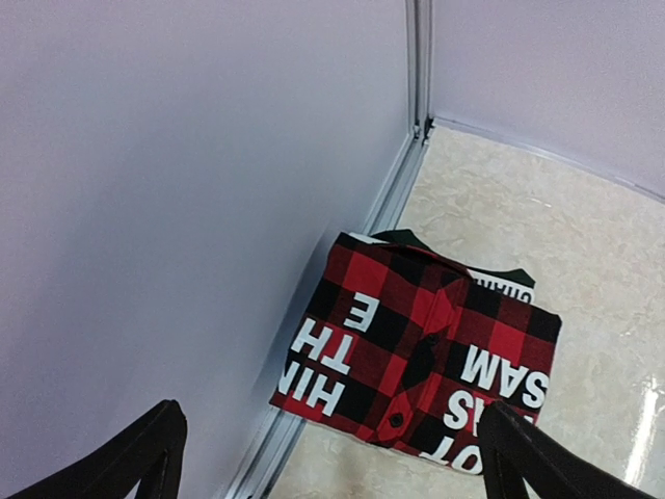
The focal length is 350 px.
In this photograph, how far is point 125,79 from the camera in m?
0.121

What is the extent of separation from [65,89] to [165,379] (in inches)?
7.33

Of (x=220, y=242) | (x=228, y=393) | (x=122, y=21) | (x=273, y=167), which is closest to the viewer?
(x=122, y=21)

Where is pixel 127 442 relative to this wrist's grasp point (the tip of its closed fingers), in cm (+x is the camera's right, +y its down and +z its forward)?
(-4.9, -0.5, -2.7)

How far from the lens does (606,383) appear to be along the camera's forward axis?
1.051 ft

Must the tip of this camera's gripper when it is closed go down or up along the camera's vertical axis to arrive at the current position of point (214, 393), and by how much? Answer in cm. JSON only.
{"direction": "down", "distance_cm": 7.5}

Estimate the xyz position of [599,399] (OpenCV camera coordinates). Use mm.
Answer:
(326, 188, 314)

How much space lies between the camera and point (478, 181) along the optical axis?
19.14 inches

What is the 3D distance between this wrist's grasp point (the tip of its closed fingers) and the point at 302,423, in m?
0.323

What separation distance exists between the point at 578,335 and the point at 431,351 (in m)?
0.219

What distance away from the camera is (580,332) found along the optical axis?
35.8cm

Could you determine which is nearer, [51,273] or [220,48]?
[51,273]

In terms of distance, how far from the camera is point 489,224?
45.1 cm

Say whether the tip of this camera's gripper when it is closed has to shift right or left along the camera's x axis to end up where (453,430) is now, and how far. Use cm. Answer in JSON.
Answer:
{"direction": "right", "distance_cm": 11.6}

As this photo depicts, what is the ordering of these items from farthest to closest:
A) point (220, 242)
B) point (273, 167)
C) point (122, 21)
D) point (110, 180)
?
point (273, 167) → point (220, 242) → point (110, 180) → point (122, 21)

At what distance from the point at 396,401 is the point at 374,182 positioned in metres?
0.311

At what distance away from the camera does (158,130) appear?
14.9 centimetres

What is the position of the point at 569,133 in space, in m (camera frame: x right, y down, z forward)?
(0.379, -0.174, 0.451)

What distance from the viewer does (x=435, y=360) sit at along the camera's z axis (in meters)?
0.311

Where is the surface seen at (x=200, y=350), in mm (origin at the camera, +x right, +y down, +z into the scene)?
(-95, 78, 239)

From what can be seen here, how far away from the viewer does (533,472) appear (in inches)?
2.39

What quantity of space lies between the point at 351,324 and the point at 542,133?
43.5 centimetres

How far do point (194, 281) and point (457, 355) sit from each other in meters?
0.246

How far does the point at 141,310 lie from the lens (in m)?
0.175

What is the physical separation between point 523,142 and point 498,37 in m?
0.187

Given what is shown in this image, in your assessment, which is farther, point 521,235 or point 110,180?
point 521,235

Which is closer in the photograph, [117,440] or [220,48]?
[117,440]
